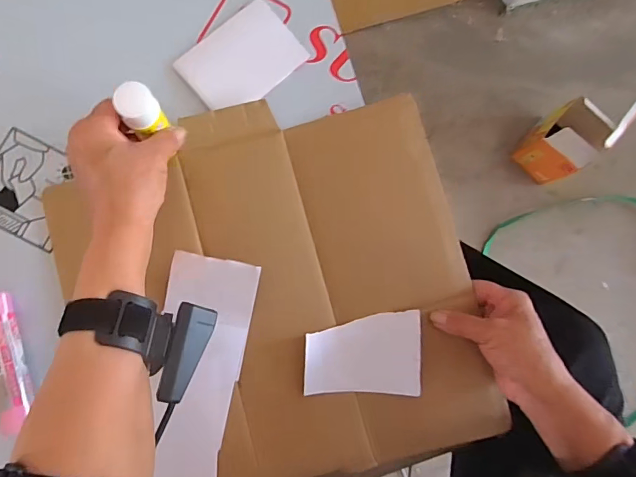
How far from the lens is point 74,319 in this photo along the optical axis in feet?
0.84

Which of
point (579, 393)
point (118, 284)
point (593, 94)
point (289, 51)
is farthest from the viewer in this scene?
point (593, 94)

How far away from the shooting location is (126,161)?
0.949 feet

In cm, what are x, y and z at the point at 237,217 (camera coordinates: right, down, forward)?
(-7.9, -2.1, 40.6)

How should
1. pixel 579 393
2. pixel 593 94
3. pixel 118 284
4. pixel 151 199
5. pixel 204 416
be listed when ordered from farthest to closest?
1. pixel 593 94
2. pixel 204 416
3. pixel 579 393
4. pixel 151 199
5. pixel 118 284

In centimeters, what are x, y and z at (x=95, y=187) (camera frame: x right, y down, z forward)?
(-15.6, -3.6, 28.6)

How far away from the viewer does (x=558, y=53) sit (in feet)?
3.30

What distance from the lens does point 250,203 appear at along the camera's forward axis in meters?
0.41

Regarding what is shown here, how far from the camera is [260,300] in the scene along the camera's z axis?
0.40m

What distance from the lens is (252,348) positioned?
0.39 m

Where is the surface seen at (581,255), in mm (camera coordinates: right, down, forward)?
(557, 36, 940)

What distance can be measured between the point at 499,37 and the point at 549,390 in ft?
3.06

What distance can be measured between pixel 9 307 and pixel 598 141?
91.1 cm

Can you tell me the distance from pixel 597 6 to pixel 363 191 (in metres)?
1.00

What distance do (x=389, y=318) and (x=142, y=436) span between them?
232mm

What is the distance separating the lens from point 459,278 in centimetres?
40.8

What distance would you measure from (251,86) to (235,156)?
7.5 centimetres

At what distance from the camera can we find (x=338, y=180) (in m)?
0.41

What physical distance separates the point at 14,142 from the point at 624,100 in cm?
107.8

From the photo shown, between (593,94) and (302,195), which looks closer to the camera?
(302,195)

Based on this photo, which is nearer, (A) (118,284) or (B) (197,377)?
(A) (118,284)

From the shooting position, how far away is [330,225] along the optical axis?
0.41 meters

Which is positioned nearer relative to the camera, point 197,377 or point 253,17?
point 197,377
